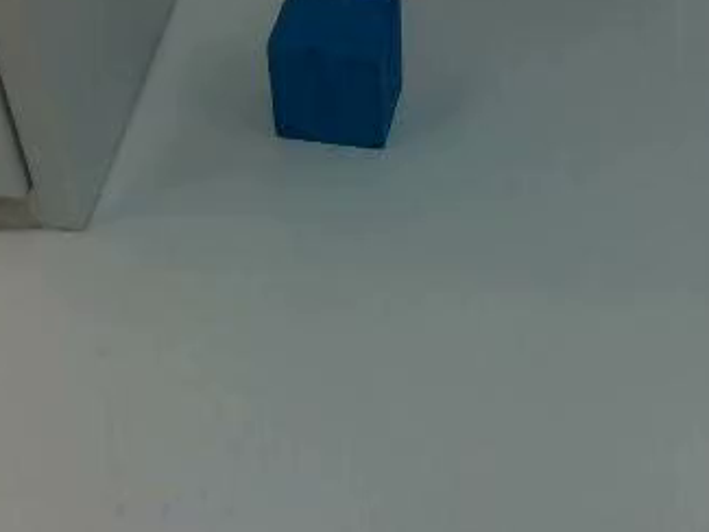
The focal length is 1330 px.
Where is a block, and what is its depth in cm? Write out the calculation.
Position in the image: (334, 59)
Endpoints: (268, 59), (400, 70)
Apparent size = √((400 - 268)² + (70 - 59)²) = 132 px
Physical size ≈ 5.8 cm
Distance from the camera = focal length · physical size / apparent size = 1330 · 5.8 / 132 = 58.4 cm
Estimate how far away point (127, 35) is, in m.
0.60
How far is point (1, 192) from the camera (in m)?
0.54
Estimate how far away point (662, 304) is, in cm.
54.0
